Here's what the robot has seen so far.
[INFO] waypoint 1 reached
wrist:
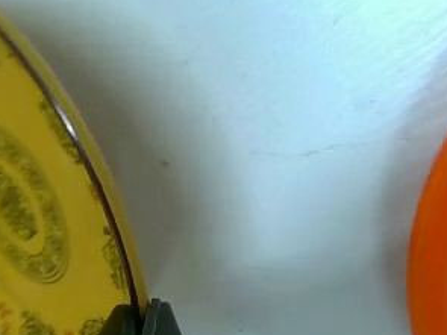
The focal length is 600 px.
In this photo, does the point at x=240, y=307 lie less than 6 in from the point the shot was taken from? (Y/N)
N
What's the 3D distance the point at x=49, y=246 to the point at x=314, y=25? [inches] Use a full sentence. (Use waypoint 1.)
A straight line from the point at x=49, y=246 to the point at x=314, y=25 would be 3.9 in long.
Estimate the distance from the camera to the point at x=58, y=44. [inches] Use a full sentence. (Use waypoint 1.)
Relative to the camera, the point at x=58, y=44 sits at a depth of 7.2 in.
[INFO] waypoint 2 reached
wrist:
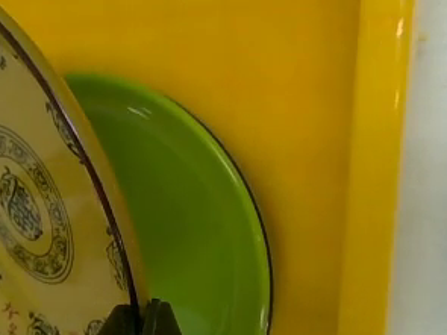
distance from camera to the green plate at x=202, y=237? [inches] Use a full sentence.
The green plate at x=202, y=237 appears at a camera distance of 8.8 in.
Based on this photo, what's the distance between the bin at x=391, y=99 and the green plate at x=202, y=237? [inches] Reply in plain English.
Straight-line distance, the bin at x=391, y=99 to the green plate at x=202, y=237: 4.0 in.
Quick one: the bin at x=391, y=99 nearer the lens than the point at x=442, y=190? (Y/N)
Y
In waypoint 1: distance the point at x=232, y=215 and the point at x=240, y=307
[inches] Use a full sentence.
A string stretched from the point at x=232, y=215 to the point at x=240, y=307 would measure 1.2 in.
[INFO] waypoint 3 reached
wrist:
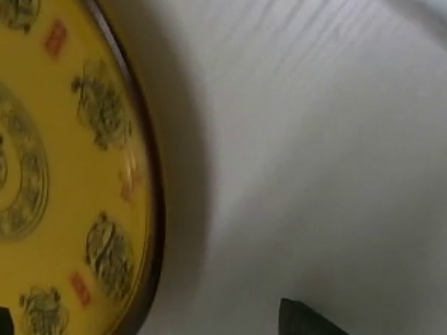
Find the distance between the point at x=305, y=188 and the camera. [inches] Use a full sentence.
The photo places the point at x=305, y=188 at a depth of 5.6 in.
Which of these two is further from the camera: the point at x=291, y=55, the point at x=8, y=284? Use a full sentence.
Checking the point at x=291, y=55 against the point at x=8, y=284, the farther from the camera turns out to be the point at x=8, y=284.
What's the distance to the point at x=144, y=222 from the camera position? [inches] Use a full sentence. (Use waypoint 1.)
The range from the camera to the point at x=144, y=222 is 7.4 in.
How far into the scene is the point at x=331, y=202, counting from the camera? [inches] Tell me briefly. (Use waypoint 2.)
The point at x=331, y=202 sits 8.3 in from the camera.
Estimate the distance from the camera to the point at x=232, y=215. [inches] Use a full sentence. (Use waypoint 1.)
Looking through the camera, the point at x=232, y=215 is about 6.9 in away.
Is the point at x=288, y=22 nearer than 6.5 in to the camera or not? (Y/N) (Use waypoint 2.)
N
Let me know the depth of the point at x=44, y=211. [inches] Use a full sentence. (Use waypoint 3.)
From the lens, the point at x=44, y=211 is about 6.8 in away.
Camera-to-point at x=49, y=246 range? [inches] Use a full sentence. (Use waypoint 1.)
From the lens, the point at x=49, y=246 is about 7.1 in away.
